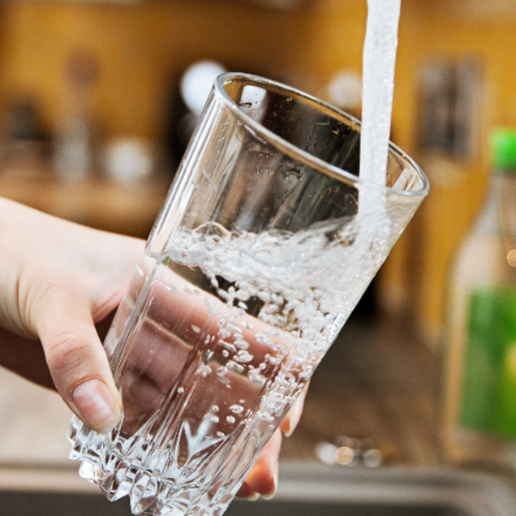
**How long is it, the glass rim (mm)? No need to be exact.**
Best guess, 79 millimetres.

